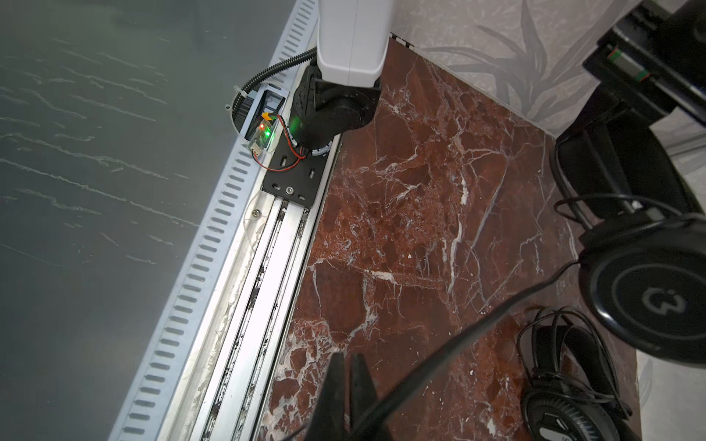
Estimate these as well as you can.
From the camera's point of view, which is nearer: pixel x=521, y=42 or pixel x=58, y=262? Of pixel x=521, y=42 and pixel x=58, y=262, the shallower in depth is pixel x=58, y=262.
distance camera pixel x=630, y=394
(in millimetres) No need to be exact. The distance between the camera and pixel x=630, y=394 comes out to 485 mm.
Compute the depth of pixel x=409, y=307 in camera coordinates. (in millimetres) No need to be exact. From the lens, pixel x=409, y=307 is about 366 mm away.
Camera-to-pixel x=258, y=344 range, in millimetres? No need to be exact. Measured from the camera, pixel x=258, y=344 is 294 mm away.
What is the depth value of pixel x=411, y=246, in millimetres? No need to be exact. The distance between the lens and pixel x=411, y=246 is 386 mm.
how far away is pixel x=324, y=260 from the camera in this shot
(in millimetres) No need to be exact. From the viewpoint of this photo, pixel x=324, y=260 is 338 mm away.
